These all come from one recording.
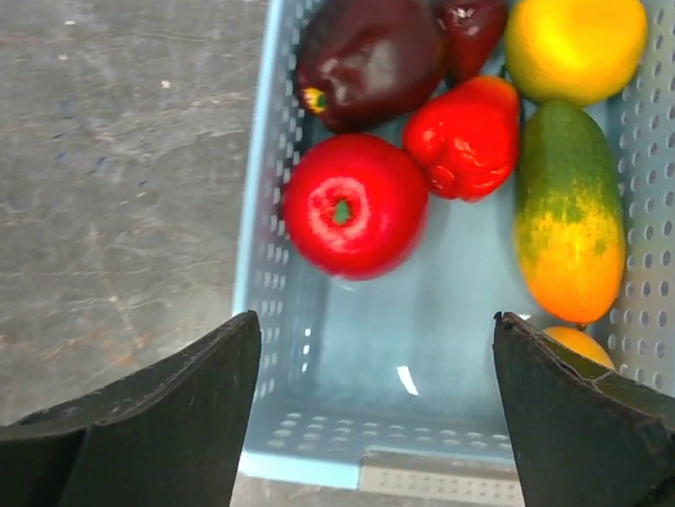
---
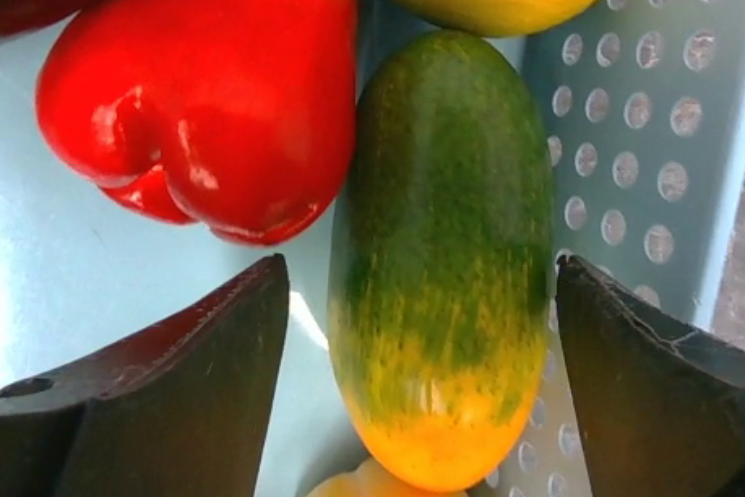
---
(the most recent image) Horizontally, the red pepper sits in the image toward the left.
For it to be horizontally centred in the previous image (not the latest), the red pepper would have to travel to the left.
